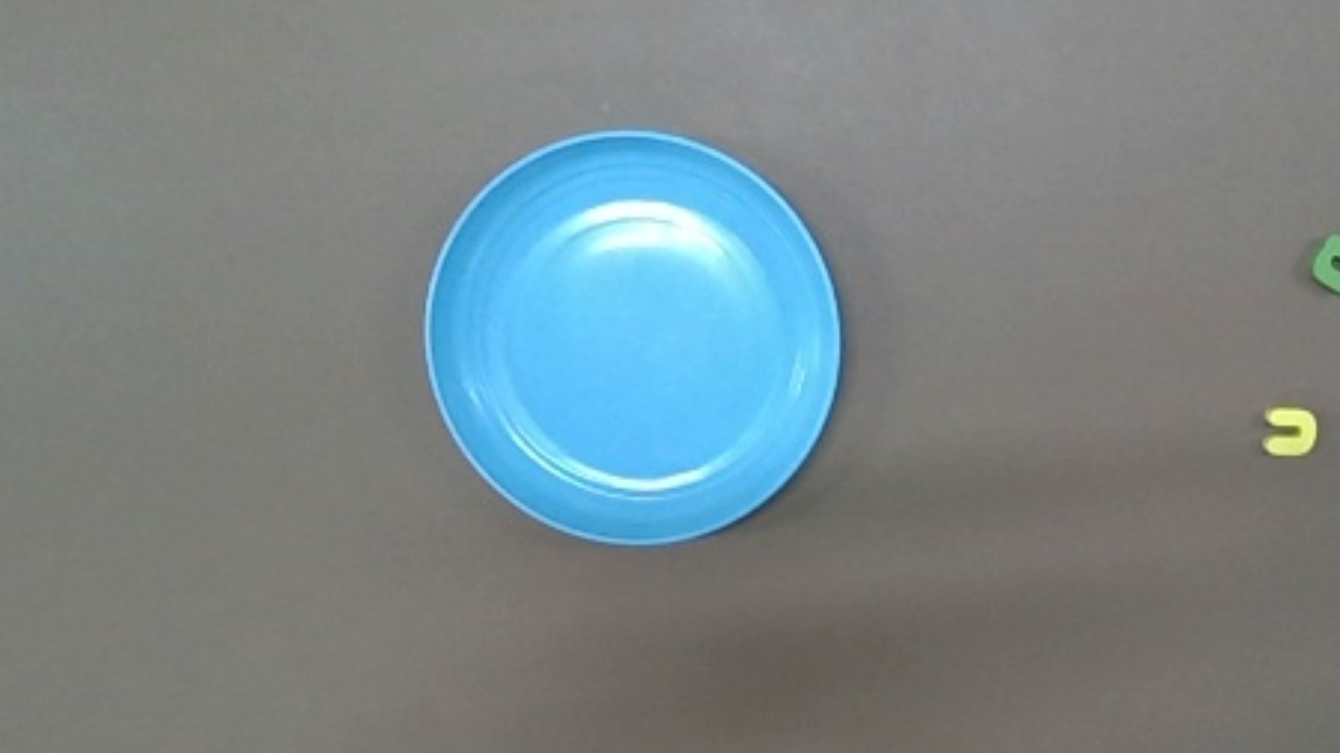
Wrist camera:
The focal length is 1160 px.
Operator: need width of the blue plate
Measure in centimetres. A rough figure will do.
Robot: 20 cm
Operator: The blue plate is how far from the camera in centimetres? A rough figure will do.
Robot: Roughly 57 cm.
